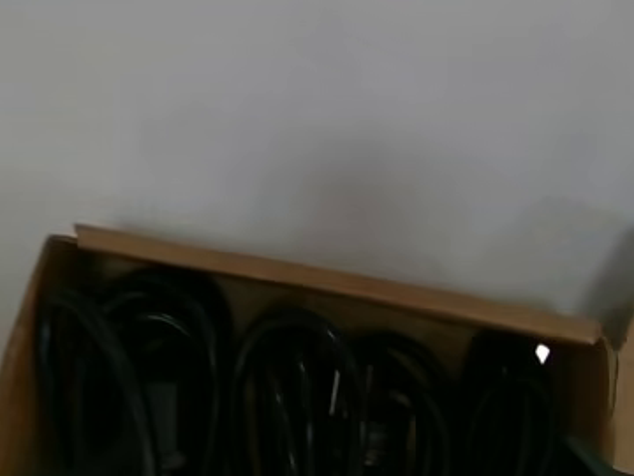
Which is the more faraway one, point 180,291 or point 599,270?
point 599,270
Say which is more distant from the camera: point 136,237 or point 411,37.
point 411,37
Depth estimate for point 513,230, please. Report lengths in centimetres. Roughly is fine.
29
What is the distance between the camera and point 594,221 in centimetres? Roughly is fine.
30
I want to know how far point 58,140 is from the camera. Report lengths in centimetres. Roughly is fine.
27
